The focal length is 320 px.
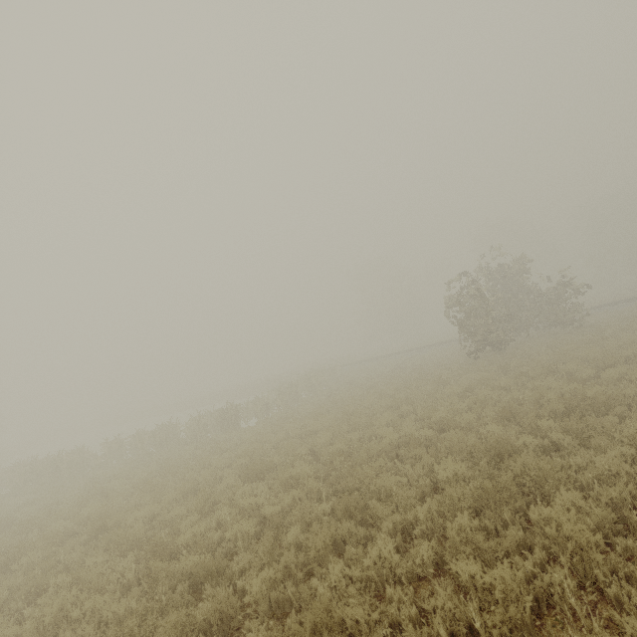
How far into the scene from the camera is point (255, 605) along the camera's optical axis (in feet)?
15.7

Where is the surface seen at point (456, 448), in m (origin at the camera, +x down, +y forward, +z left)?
(3.30, 8.09, -3.50)

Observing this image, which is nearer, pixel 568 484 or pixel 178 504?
pixel 568 484

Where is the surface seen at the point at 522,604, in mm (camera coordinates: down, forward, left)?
(3176, 3535, -2259)

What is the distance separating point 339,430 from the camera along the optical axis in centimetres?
1231

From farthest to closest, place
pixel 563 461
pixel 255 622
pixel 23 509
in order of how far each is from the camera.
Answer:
1. pixel 23 509
2. pixel 563 461
3. pixel 255 622

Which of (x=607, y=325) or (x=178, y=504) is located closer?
(x=178, y=504)

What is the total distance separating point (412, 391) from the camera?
50.7 feet

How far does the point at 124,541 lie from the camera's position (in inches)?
306

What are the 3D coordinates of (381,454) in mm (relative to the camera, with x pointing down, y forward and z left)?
(3902, 9148, -1815)

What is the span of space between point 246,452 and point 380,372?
15465mm

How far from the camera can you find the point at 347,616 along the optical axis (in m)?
4.18

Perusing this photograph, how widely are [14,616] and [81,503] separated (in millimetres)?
6083

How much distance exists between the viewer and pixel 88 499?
12.0 metres

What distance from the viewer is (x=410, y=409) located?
12.9 meters

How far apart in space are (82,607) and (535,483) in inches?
334

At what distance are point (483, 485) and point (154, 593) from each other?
6.05 m

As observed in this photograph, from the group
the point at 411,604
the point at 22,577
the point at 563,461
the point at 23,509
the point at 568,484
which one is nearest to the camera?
the point at 411,604

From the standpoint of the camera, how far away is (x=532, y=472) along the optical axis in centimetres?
575

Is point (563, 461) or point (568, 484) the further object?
point (563, 461)
